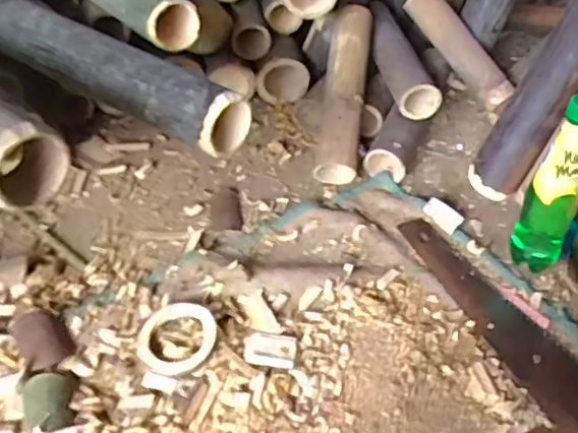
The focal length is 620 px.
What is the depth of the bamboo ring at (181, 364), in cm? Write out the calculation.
Edges: (136, 339), (217, 339)
Actual size ≈ 7.7 cm
Size in the image = 217 − 136 = 81 px
Distance = focal length × actual size ÷ size in the image = 620 × 7.7 ÷ 81 = 58.9 cm
